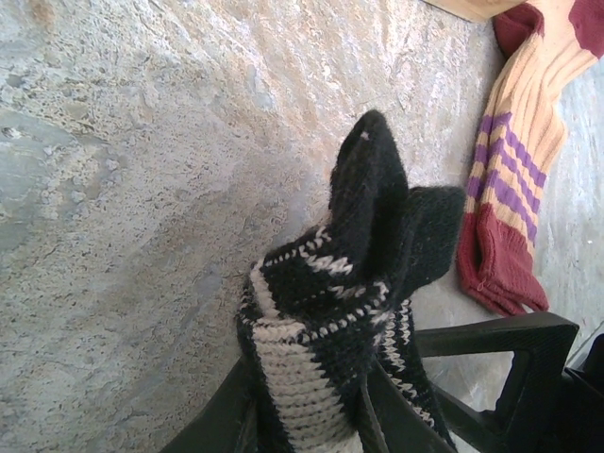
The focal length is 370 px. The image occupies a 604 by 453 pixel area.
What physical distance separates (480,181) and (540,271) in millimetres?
123

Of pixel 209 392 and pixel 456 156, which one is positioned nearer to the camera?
pixel 209 392

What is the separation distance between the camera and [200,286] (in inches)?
4.18

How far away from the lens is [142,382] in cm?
9.5

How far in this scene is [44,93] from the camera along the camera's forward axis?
84mm

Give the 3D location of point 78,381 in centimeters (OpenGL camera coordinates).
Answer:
(-5.2, -3.6, -8.6)

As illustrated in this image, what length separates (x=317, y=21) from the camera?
0.140 metres

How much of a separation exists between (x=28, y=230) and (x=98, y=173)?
2.0cm

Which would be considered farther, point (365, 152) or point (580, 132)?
point (580, 132)

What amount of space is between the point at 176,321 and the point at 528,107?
244 millimetres

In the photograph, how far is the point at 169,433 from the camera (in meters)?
0.099

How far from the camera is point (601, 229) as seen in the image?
39.6 cm

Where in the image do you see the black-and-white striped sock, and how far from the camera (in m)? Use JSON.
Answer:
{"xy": [363, 255], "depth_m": 0.061}

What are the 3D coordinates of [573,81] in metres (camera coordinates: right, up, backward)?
(0.261, 0.141, -0.351)

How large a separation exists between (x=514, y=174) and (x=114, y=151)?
21.3 cm

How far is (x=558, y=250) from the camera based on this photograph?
0.993 ft

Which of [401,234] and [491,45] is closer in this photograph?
[401,234]

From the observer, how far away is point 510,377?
0.150 m
